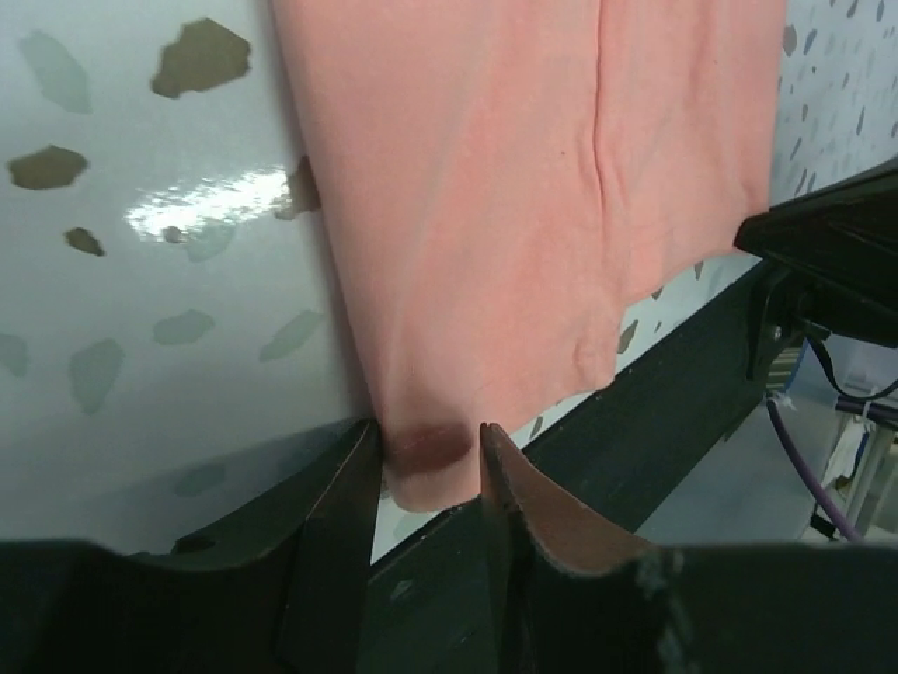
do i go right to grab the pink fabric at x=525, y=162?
yes
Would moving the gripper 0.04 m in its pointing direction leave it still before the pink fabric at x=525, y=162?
yes
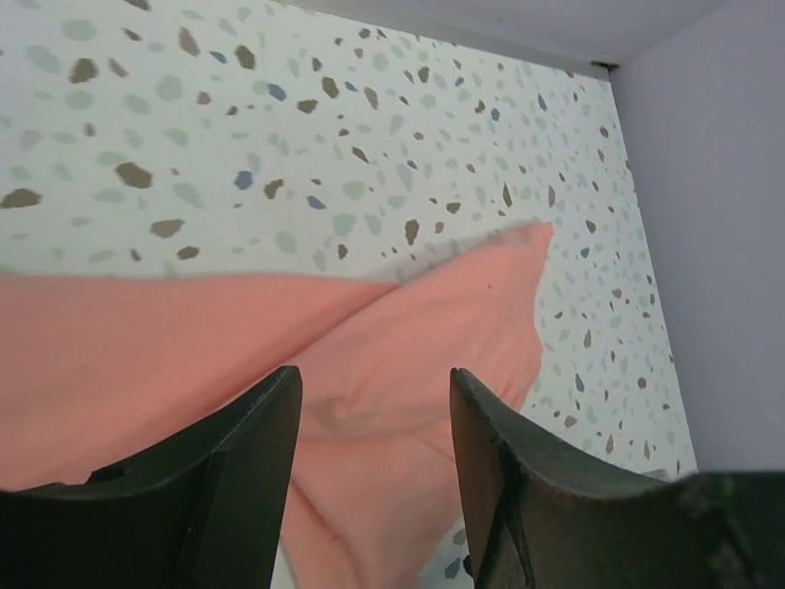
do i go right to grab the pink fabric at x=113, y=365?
no
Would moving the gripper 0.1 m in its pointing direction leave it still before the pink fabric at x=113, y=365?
no
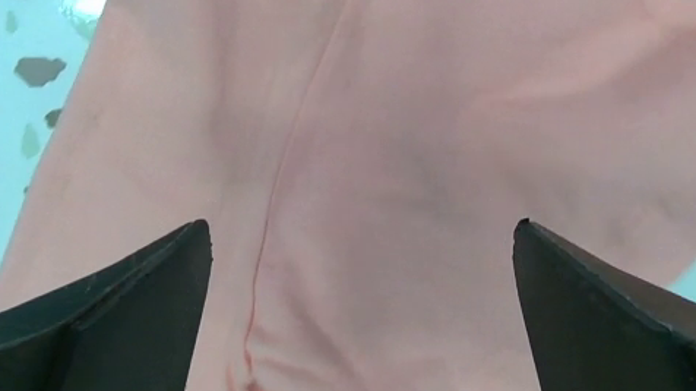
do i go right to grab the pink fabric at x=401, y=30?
yes
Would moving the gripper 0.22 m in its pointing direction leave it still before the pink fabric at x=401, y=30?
no
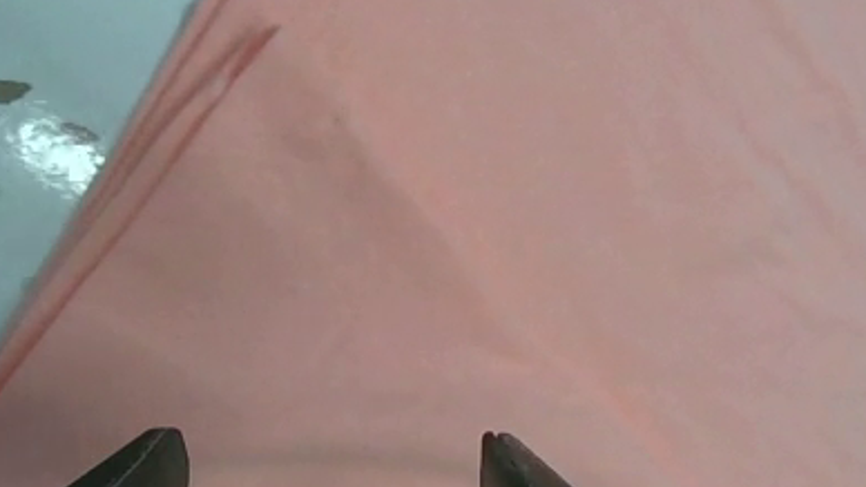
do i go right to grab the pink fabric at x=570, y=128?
yes
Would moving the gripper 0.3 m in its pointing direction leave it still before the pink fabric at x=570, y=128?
no
